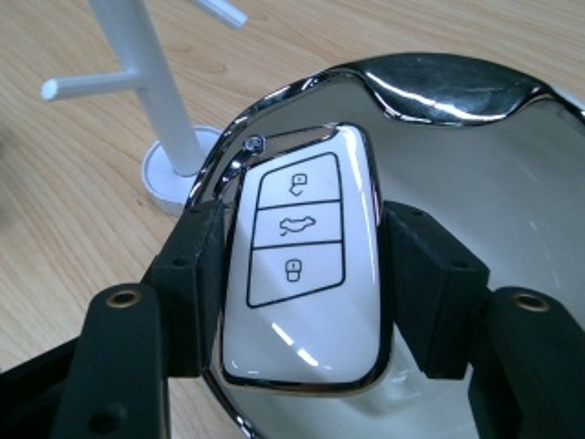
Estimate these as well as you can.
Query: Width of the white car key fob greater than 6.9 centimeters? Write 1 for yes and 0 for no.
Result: 0
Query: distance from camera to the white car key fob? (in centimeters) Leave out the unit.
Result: 8.9
